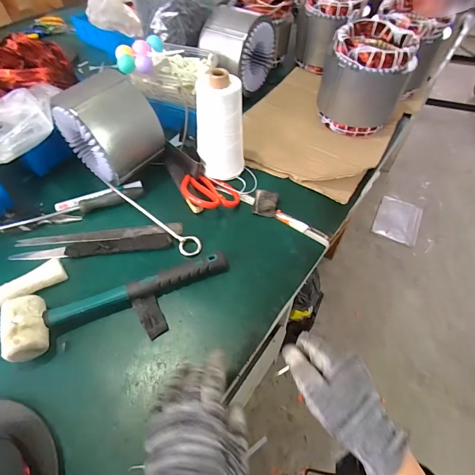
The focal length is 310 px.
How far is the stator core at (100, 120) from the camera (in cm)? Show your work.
Edges: (78, 82), (141, 168)
Actual size ≈ 17.8 cm
Apparent size = √((141 - 78)² + (168 - 82)²) = 107 px
Depth = focal length × actual size / apparent size = 310 × 17.8 / 107 = 51.6 cm
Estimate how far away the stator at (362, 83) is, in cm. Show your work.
Edges: (389, 20), (336, 132)
Actual size ≈ 23.6 cm
Apparent size = √((389 - 336)² + (132 - 20)²) = 124 px
Depth = focal length × actual size / apparent size = 310 × 23.6 / 124 = 59.0 cm
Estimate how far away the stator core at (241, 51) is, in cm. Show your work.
Edges: (212, 11), (270, 71)
Actual size ≈ 17.9 cm
Apparent size = √((270 - 212)² + (71 - 11)²) = 83 px
Depth = focal length × actual size / apparent size = 310 × 17.9 / 83 = 66.9 cm
